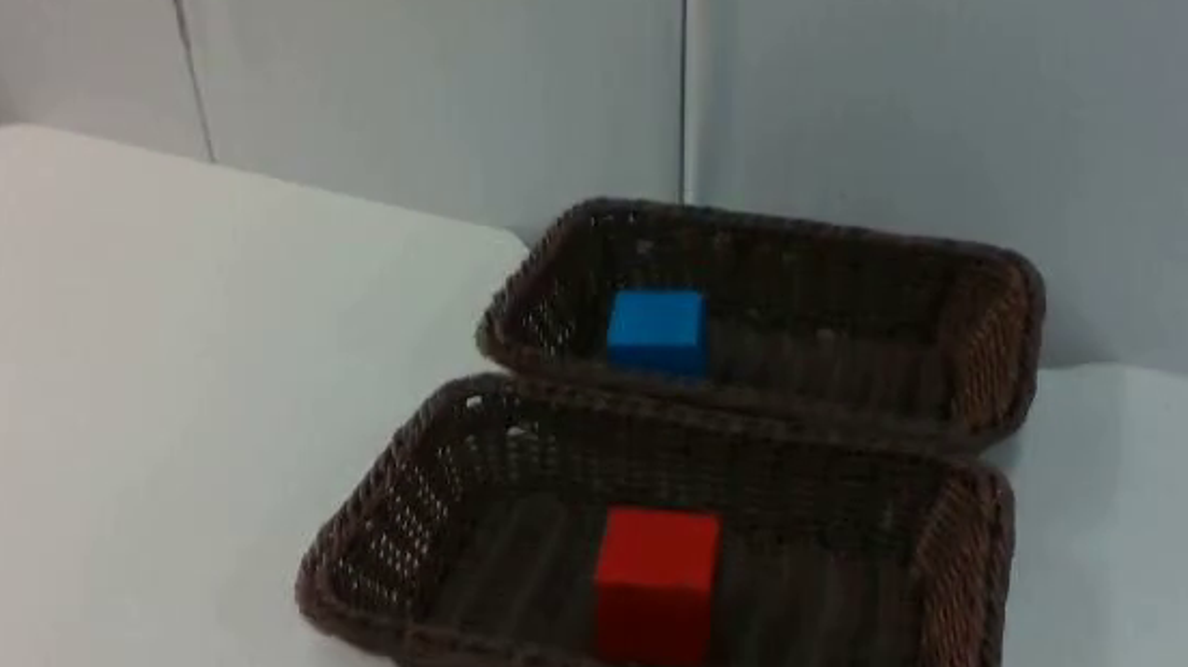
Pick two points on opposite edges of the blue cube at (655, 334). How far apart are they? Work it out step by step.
True size ≈ 5.3 cm
Edges: (607, 334), (704, 334)
Apparent size = 704 − 607 = 97 px
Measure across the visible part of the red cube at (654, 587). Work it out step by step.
True size ≈ 5.0 cm
Edges: (594, 582), (710, 593)
Apparent size = √((710 − 594)² + (593 − 582)²) = 117 px
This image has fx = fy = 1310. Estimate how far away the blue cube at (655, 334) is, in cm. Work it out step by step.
Depth = focal length × true size ÷ apparent size = 1310 × 5.3 ÷ 97 = 71.6 cm
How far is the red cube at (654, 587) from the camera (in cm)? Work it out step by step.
Depth = focal length × true size ÷ apparent size = 1310 × 5.0 ÷ 117 = 56.0 cm
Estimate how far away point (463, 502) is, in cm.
67.0
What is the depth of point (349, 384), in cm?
79.8
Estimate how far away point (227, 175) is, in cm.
103.5
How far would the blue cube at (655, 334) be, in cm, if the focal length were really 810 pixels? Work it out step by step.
Depth = focal length × true size ÷ apparent size = 810 × 5.3 ÷ 97 = 44.3 cm
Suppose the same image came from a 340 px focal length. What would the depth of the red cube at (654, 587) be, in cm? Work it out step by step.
Depth = focal length × true size ÷ apparent size = 340 × 5.0 ÷ 117 = 14.5 cm
